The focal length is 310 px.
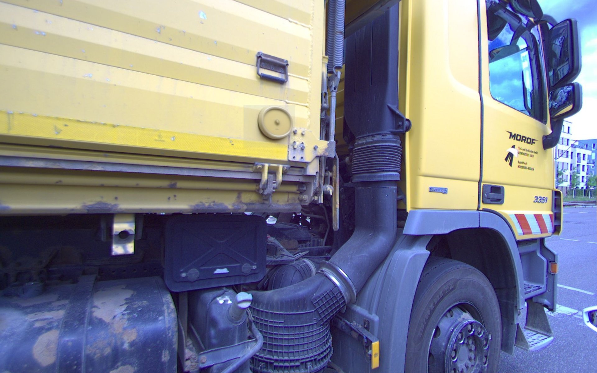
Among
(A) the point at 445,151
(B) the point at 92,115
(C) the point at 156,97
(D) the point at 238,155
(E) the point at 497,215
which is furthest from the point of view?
(E) the point at 497,215

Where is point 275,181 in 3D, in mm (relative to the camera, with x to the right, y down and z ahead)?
(-104, -30, 1243)

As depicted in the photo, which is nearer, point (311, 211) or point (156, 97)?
point (156, 97)

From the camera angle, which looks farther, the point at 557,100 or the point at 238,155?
the point at 557,100

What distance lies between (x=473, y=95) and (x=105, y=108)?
1.94m

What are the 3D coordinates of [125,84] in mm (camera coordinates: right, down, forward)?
(-672, -385, 1170)

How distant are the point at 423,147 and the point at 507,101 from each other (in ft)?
2.85

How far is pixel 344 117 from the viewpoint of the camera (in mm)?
1895

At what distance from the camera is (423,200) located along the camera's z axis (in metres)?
1.58

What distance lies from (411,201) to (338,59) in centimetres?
88

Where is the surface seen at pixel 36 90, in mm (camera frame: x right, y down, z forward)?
(-871, -312, 1010)

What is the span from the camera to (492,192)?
1983mm

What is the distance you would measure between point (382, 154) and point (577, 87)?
1.49 m

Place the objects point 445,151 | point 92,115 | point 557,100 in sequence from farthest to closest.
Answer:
point 557,100 → point 445,151 → point 92,115

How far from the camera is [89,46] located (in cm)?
111

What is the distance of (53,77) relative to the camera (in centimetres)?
104

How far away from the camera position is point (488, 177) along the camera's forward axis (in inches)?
76.3

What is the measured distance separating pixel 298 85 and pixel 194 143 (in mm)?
510

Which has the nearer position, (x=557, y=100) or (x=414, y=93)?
(x=414, y=93)

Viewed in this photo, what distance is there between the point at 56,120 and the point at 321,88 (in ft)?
3.01

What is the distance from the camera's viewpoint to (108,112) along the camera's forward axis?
115 centimetres

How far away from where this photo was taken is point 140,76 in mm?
1237

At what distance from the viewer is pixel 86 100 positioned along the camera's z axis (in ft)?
3.64
